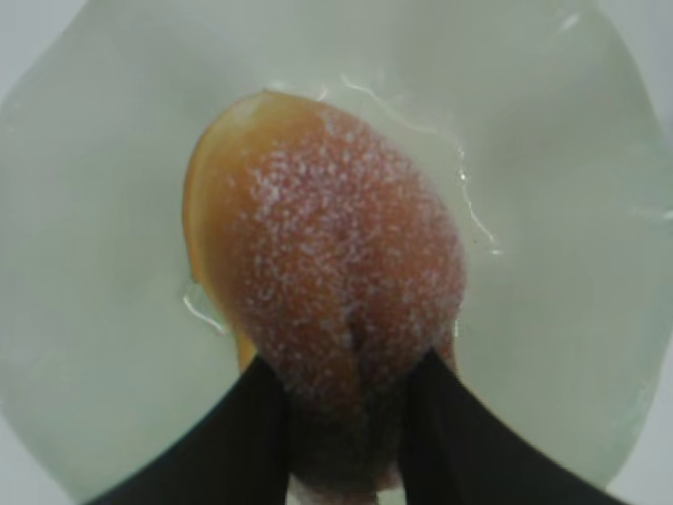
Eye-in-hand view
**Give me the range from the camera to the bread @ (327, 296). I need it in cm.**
About 9.1 cm.

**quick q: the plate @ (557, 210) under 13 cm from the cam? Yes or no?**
No.

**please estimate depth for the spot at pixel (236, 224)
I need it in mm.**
About 95 mm.

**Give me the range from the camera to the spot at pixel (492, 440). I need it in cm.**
About 7.6 cm.

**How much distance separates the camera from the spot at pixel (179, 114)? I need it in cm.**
About 18.4 cm.

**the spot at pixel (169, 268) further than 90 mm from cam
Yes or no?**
Yes.

